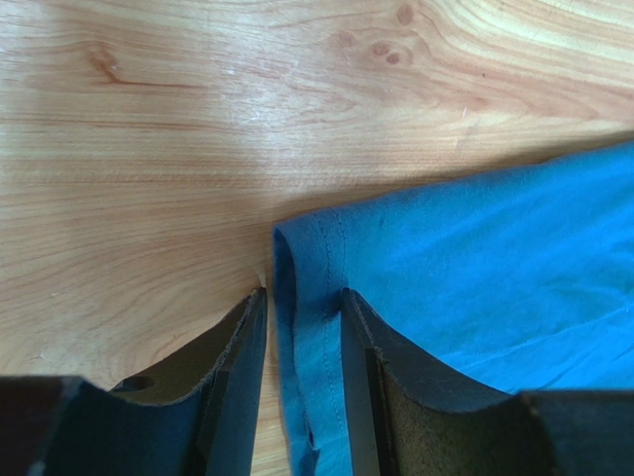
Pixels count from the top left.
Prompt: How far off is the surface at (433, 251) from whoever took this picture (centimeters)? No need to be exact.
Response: 17 centimeters

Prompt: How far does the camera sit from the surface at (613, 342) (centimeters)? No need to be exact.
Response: 27 centimeters

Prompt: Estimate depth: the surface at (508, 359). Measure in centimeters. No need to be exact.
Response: 23 centimeters

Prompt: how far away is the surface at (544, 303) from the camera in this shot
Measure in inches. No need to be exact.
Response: 9 inches

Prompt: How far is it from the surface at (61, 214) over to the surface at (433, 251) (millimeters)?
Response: 124 millimeters

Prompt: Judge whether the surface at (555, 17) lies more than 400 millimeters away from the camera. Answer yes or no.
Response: no

